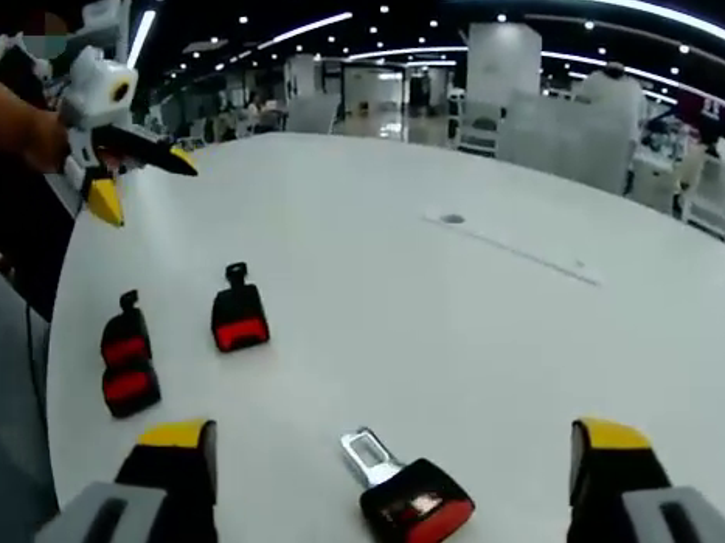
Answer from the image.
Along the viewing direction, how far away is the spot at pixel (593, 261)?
40.6 cm.

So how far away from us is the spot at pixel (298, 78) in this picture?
554.6 cm.

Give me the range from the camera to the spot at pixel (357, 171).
82.5 cm.

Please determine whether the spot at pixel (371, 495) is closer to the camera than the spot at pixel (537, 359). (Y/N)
Y.

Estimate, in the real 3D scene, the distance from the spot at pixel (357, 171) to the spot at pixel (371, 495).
78.2 cm.

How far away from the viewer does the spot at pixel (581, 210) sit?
60.1 cm.

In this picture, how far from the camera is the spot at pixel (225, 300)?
29.1 cm.

